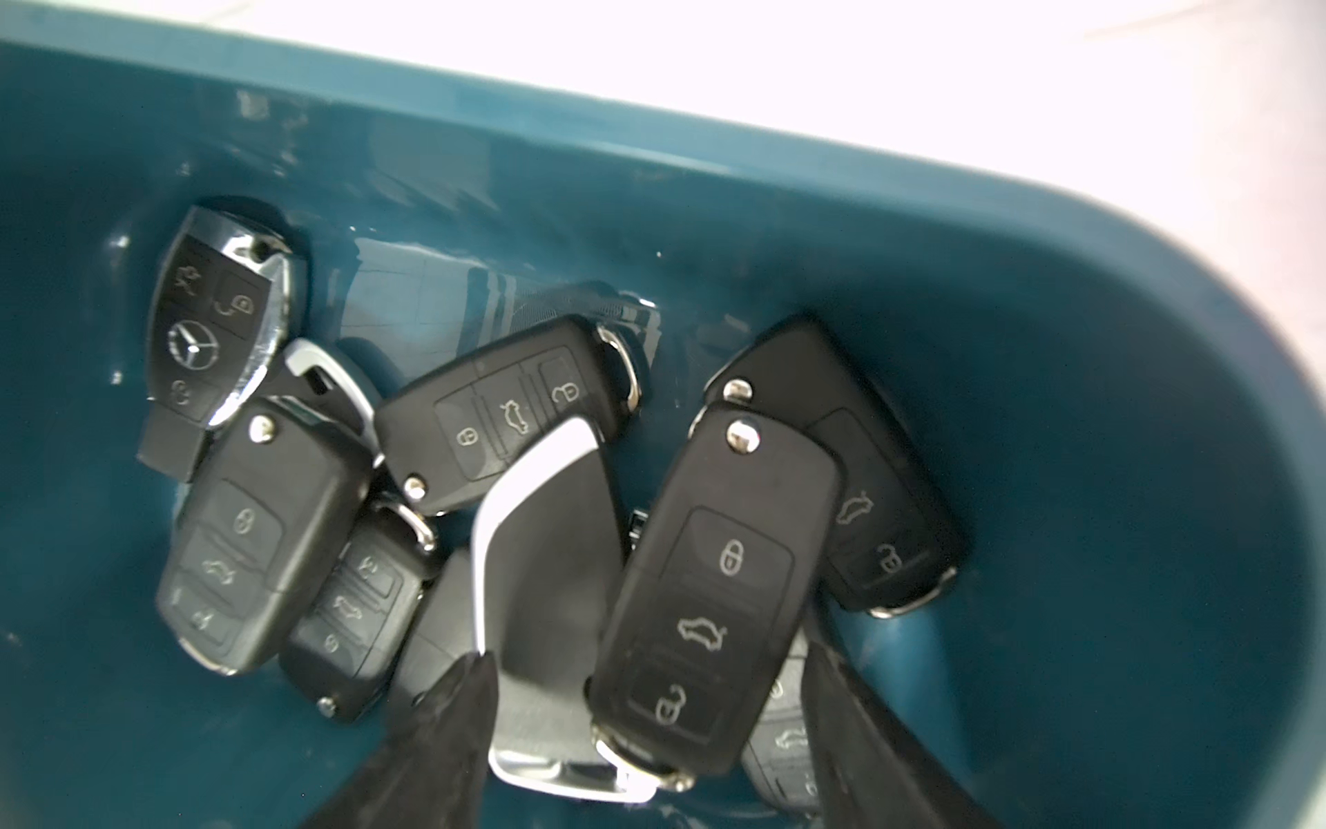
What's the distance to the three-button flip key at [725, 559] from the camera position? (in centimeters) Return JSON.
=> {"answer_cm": 9.0}
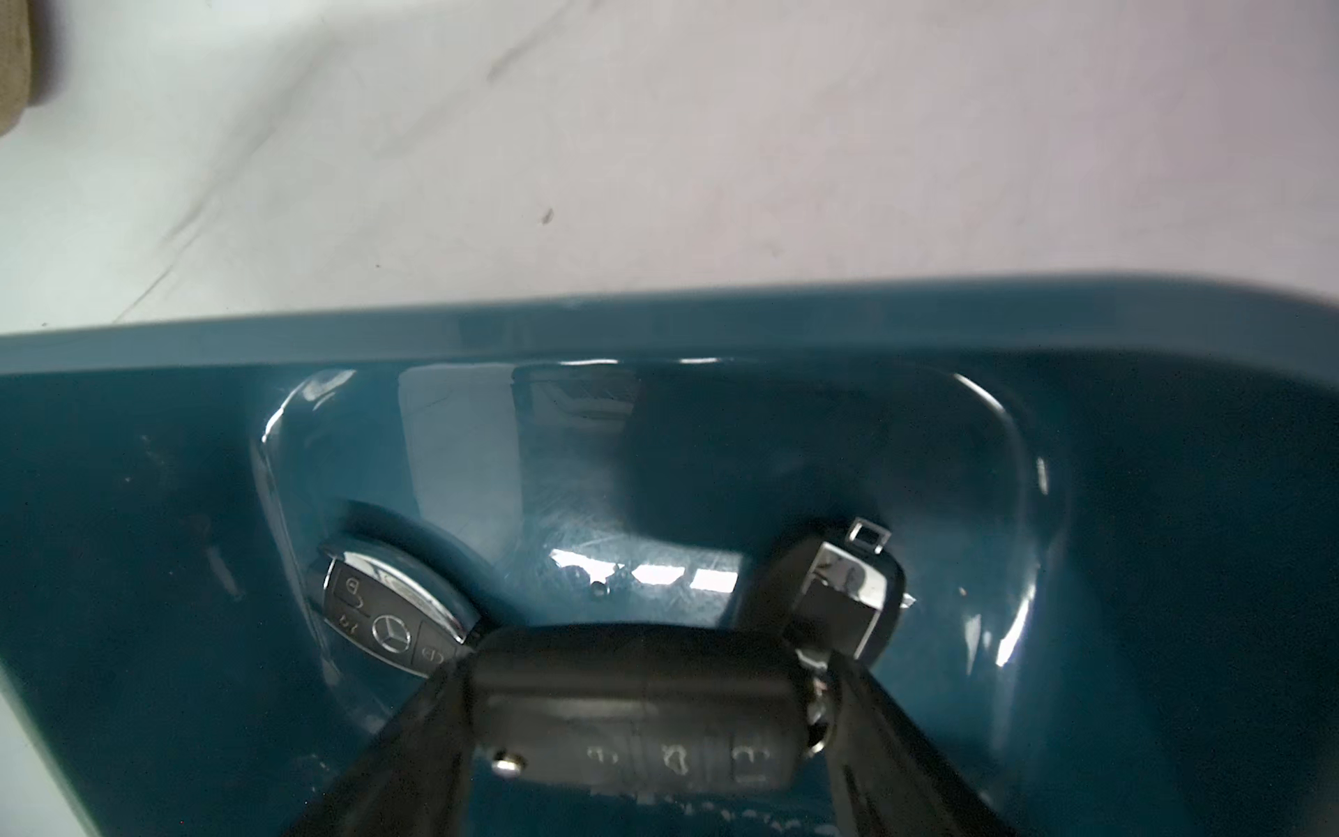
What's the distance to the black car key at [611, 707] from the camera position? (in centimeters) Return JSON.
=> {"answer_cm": 8.2}
